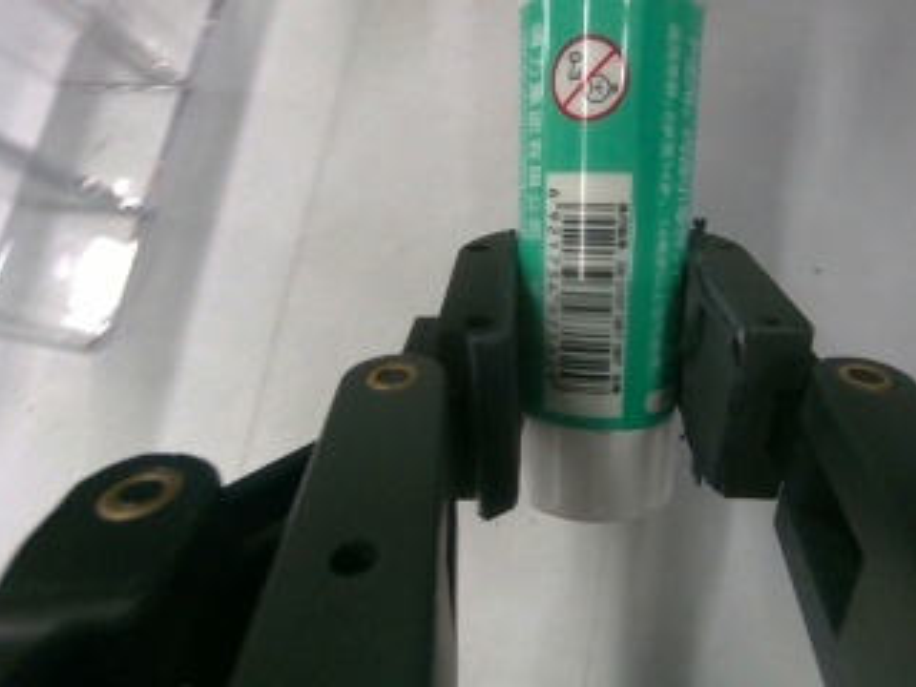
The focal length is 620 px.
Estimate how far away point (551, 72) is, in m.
0.075
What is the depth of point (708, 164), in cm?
13.9
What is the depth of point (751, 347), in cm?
7.1
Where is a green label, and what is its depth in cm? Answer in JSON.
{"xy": [608, 50], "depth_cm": 7.2}
